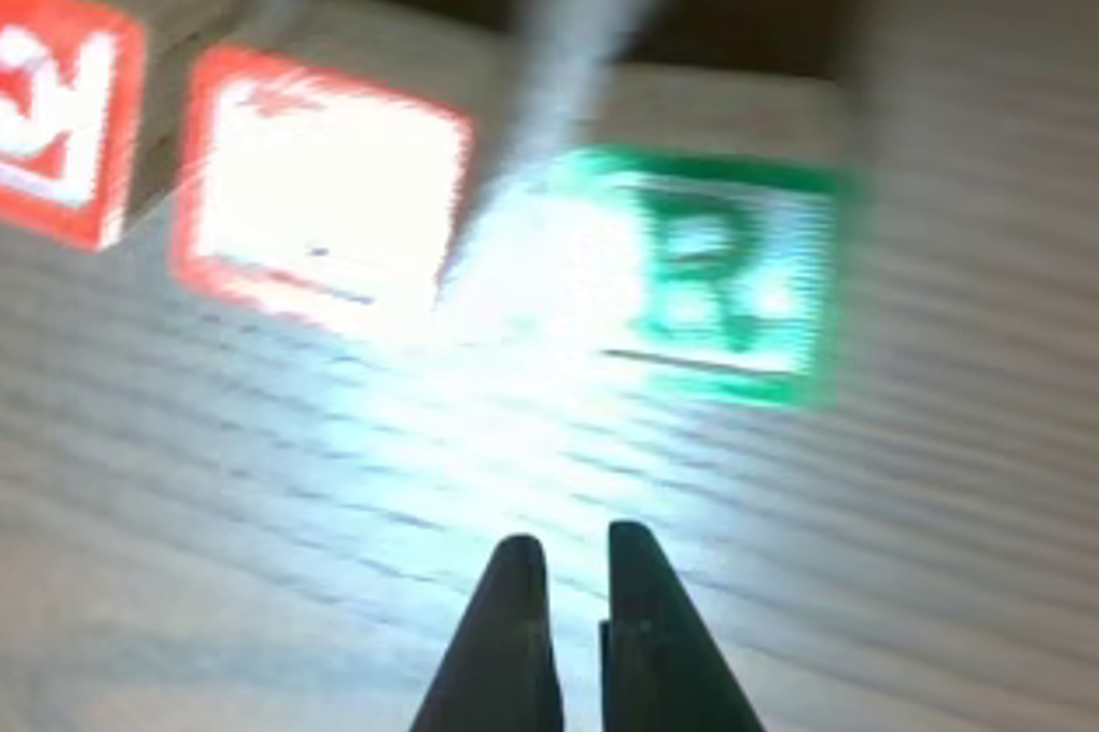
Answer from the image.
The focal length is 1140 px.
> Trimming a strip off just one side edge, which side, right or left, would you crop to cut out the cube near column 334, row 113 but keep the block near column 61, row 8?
Right
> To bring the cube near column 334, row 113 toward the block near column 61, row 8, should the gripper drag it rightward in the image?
No
